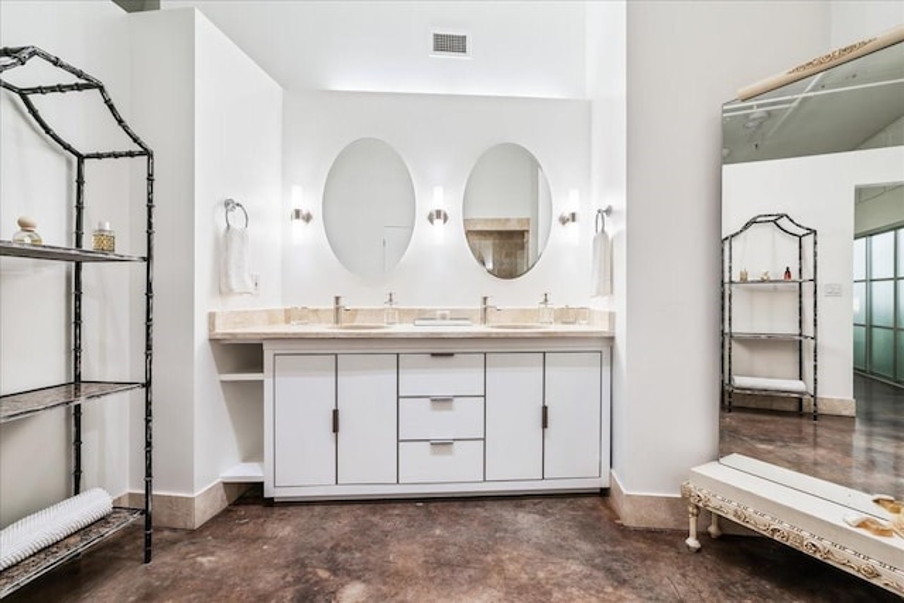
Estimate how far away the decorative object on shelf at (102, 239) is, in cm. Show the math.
Edges: (103, 221), (103, 252)
True size ~ 11.9 cm
Size in the image = 252 - 221 = 31 px
Focal length ~ 430 px
Distance = focal length * true size / size in the image = 430 * 11.9 / 31 = 165.1 cm
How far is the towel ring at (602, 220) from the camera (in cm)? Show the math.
Edges: (605, 206), (600, 232)
True size ~ 14.9 cm
Size in the image = sqrt((605 - 600)**2 + (232 - 206)**2) = 26 px
Distance = focal length * true size / size in the image = 430 * 14.9 / 26 = 246.4 cm
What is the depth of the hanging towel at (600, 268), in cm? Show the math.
Edges: (602, 230), (602, 296)
True size ~ 35.8 cm
Size in the image = 296 - 230 = 66 px
Distance = focal length * true size / size in the image = 430 * 35.8 / 66 = 233.2 cm
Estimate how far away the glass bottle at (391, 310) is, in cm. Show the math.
Edges: (389, 291), (391, 325)
True size ~ 22.3 cm
Size in the image = sqrt((391 - 389)**2 + (325 - 291)**2) = 34 px
Distance = focal length * true size / size in the image = 430 * 22.3 / 34 = 282.0 cm
